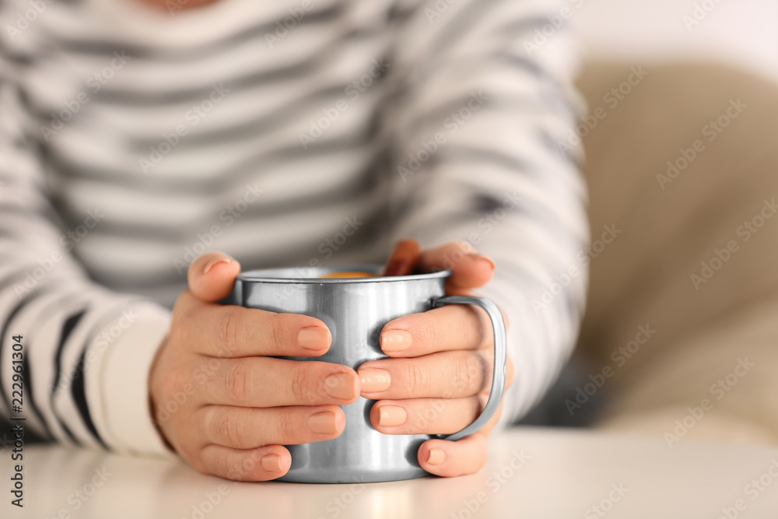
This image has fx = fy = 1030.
The metal mug has a depth from the camera of 40.4 cm.
The metal mug located at (356, 348) lies at a distance from pixel (48, 373) of about 17.9 cm.
In camera coordinates, pixel (263, 309) has a depth of 41.6 cm.
Pixel (48, 373) is at a depth of 49.6 cm.
The picture puts pixel (300, 390) at a depth of 40.4 cm.
From pixel (263, 309) to pixel (262, 399) it is 3.6 cm.
